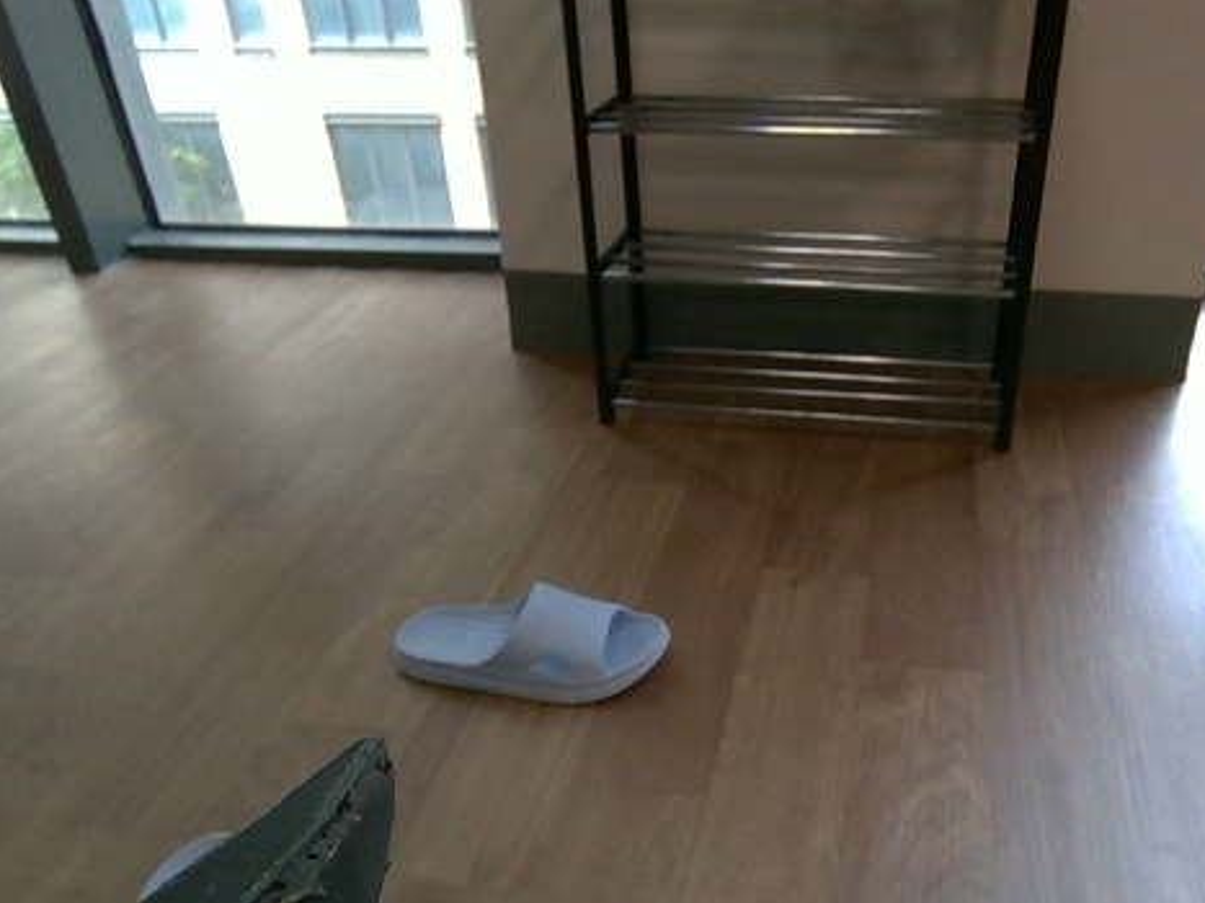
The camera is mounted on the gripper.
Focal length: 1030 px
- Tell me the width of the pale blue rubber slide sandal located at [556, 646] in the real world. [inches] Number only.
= 3.8
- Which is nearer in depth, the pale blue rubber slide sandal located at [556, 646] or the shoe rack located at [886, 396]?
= pale blue rubber slide sandal
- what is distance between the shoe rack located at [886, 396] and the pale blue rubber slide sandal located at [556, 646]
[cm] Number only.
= 67.1
